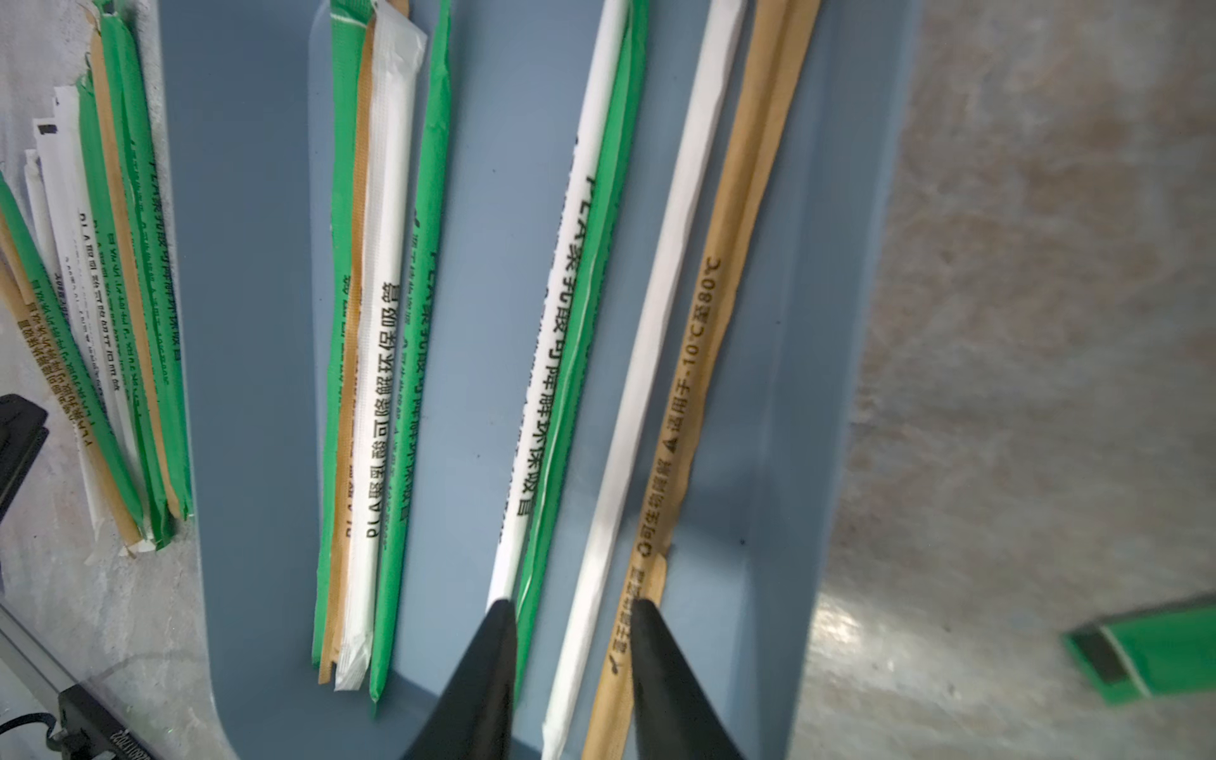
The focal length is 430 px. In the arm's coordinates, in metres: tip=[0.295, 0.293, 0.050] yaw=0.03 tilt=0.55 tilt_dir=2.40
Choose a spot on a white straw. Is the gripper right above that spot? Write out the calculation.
White straw: pixel (631, 434)
Where the gripper would land: (626, 563)
Offset right in the picture ≈ 0.002 m
Offset up in the picture ≈ 0.036 m
Picture right, in the arm's axes = (cos(yaw), sin(yaw)) = (cos(0.03), sin(0.03)) = (1.000, 0.030)
Picture up, in the arm's axes = (-sin(yaw), cos(yaw)) = (-0.030, 1.000)
Move = offset right * picture right + offset up * picture up = 0.002 * (1.000, 0.030) + 0.036 * (-0.030, 1.000) = (0.001, 0.036) m
New position = tip + move = (0.295, 0.293) + (0.001, 0.036) = (0.296, 0.329) m
Distance to move = sqrt(0.001^2 + 0.036^2) = 0.036 m
Lined up (within 0.02 m)? 0.036 >= 0.02, so no
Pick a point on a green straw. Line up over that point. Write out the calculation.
Green straw: pixel (627, 88)
Where the gripper would land: (626, 563)
Offset right in the picture ≈ 0.001 m
Offset up in the picture ≈ 0.116 m
Picture right, in the arm's axes = (cos(yaw), sin(yaw)) = (cos(0.03), sin(0.03)) = (1.000, 0.030)
Picture up, in the arm's axes = (-sin(yaw), cos(yaw)) = (-0.030, 1.000)
Move = offset right * picture right + offset up * picture up = 0.001 * (1.000, 0.030) + 0.116 * (-0.030, 1.000) = (-0.002, 0.116) m
New position = tip + move = (0.295, 0.293) + (-0.002, 0.116) = (0.293, 0.409) m
Distance to move = sqrt((-0.002)^2 + 0.116^2) = 0.116 m
Lined up to begin with (within 0.02 m)? 0.116 >= 0.02, so no
